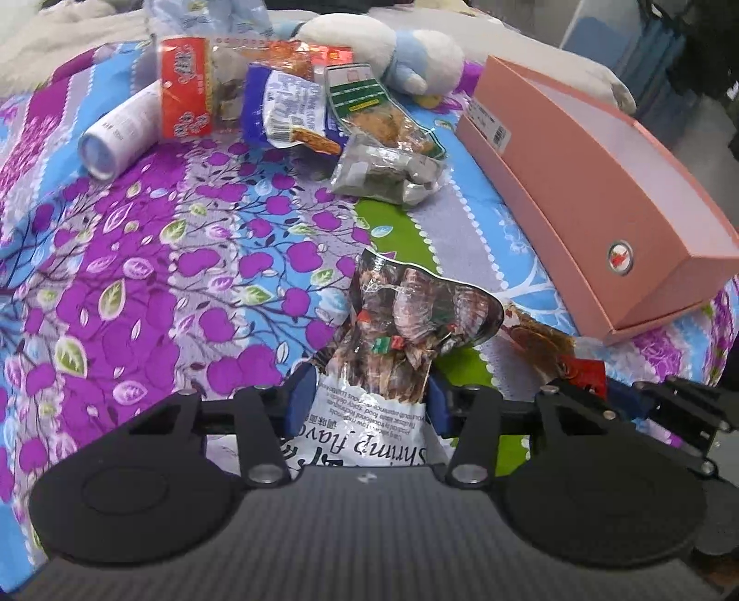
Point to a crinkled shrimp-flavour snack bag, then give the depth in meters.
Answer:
(407, 324), 0.158 meters

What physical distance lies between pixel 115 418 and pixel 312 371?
122 millimetres

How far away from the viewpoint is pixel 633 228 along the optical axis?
0.625 feet

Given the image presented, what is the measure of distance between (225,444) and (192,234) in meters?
0.145

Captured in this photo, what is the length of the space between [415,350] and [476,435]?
7.7 cm

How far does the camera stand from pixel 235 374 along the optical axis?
17.1cm

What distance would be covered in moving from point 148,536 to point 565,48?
228.6cm

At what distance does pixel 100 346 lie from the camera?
0.159 metres

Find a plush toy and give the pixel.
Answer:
(392, 46)

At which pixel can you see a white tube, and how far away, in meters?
(119, 134), 0.219 meters

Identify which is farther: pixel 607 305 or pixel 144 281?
pixel 607 305

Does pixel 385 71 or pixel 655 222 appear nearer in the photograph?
pixel 655 222

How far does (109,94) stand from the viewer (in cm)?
28.6

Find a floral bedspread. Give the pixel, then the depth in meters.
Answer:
(137,277), 0.188 meters

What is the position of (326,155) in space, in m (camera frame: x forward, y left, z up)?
(0.307, 0.040, 0.127)

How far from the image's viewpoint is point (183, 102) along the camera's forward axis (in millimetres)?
237

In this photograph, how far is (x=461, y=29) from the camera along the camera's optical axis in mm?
640

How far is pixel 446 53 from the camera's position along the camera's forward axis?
14.39 inches

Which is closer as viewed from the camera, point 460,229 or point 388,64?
point 460,229

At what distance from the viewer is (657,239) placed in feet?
0.563

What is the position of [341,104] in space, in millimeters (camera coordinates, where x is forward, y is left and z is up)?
(305, 27, 182)
